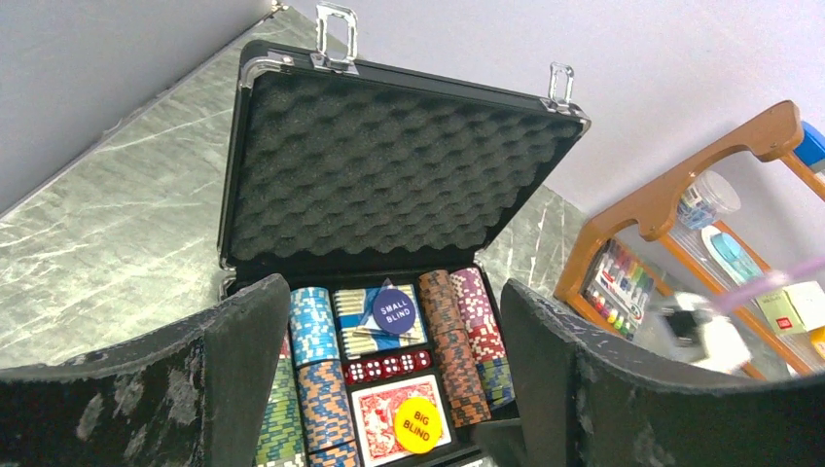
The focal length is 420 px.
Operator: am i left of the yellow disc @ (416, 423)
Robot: yes
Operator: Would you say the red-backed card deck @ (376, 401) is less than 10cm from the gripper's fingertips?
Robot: no
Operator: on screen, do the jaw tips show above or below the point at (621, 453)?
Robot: The jaw tips appear above the point at (621, 453) in the picture.
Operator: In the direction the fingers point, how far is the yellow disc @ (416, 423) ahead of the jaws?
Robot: Looks like 3cm.
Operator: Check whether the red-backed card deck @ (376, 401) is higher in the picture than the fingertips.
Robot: No.
